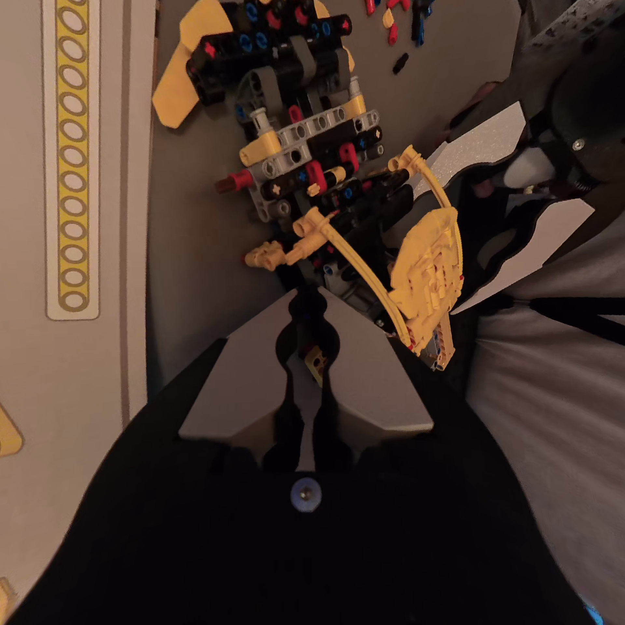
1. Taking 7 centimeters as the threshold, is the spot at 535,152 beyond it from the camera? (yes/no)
yes
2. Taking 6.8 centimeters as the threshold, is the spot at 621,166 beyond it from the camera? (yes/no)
yes
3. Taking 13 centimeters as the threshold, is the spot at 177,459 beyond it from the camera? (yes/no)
no
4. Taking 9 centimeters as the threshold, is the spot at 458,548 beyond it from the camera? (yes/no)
no
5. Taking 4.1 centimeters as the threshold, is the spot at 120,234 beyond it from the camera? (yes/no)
yes
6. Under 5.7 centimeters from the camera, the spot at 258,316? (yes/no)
no
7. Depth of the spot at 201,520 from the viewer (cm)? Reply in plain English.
The depth is 4.6 centimeters.
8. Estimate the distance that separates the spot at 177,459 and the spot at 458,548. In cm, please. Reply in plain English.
Somewhere around 5.7 centimeters.
